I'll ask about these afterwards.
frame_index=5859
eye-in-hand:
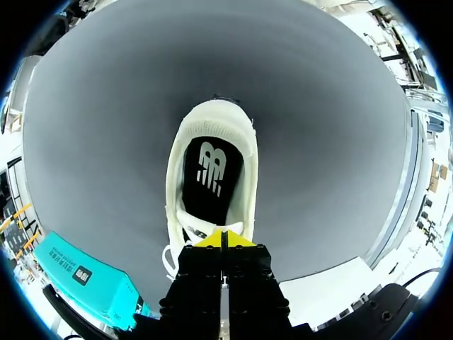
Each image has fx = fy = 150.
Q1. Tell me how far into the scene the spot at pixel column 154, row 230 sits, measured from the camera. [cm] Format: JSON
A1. {"value_cm": 22.3}

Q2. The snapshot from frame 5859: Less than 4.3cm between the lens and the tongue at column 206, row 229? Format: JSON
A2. {"value": false}

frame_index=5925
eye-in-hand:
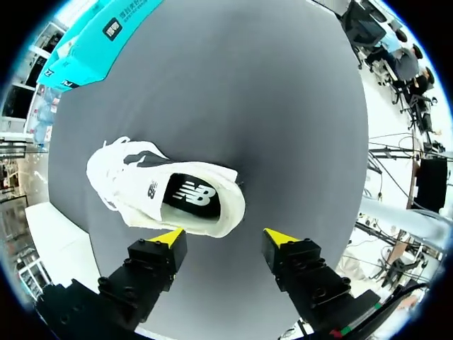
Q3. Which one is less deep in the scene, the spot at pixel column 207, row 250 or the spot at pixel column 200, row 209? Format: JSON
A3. {"value": "spot at pixel column 200, row 209"}

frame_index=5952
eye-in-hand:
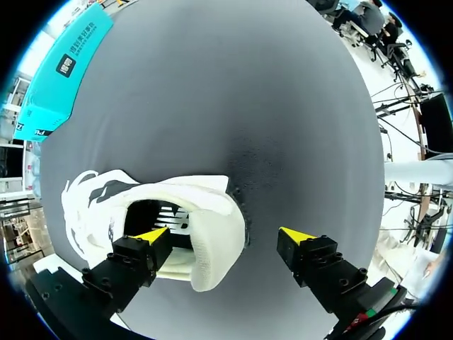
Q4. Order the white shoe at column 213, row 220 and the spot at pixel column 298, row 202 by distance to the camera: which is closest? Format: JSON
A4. {"value": "white shoe at column 213, row 220"}

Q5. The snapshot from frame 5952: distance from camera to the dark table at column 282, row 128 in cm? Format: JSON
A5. {"value_cm": 17.8}

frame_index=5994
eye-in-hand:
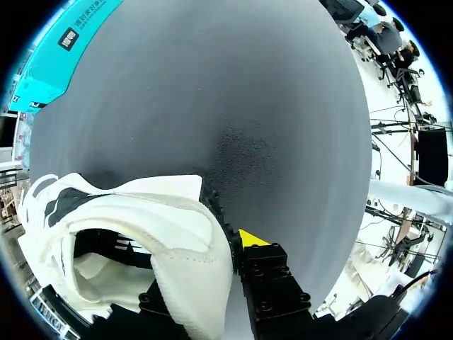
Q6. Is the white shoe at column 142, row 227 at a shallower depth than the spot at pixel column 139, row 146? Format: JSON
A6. {"value": true}

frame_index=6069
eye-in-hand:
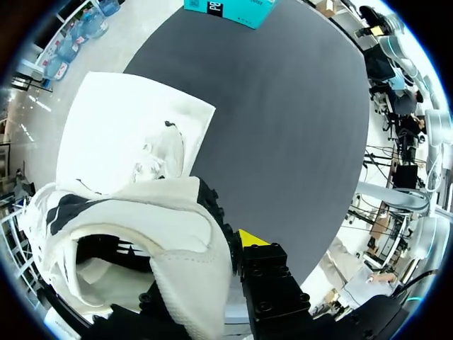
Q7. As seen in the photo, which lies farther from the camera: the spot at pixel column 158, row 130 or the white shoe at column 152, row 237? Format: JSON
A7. {"value": "spot at pixel column 158, row 130"}

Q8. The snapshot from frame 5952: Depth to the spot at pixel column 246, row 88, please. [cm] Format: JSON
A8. {"value_cm": 17.9}

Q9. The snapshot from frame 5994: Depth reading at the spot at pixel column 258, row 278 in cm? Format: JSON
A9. {"value_cm": 6.3}

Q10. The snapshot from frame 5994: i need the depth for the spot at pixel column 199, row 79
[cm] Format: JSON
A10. {"value_cm": 17.1}

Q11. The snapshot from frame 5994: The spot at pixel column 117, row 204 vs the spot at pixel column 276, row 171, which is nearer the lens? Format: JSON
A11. {"value": "spot at pixel column 117, row 204"}

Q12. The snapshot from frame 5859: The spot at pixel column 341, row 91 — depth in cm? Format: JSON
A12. {"value_cm": 17.4}

